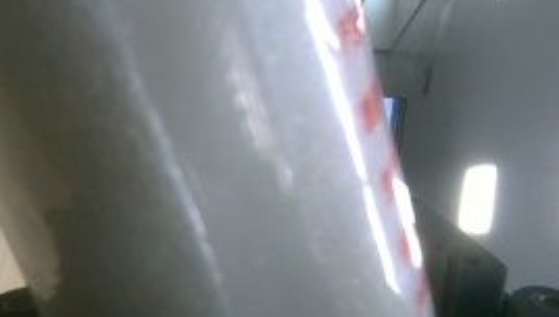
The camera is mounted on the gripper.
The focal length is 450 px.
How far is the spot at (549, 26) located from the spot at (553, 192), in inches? approximately 31.8 inches
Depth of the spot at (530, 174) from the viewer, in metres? approximately 2.563 metres
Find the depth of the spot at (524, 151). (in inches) approximately 101.8 inches
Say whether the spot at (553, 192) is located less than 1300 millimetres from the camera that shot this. no
